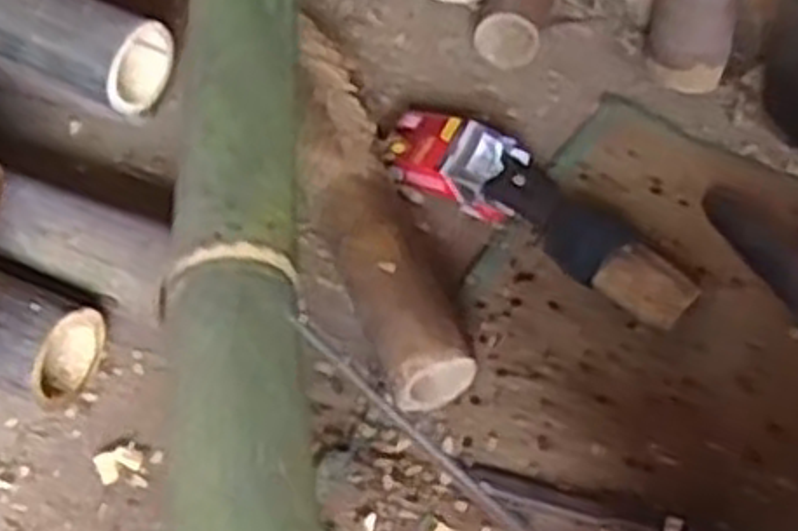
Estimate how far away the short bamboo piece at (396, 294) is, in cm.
77.2
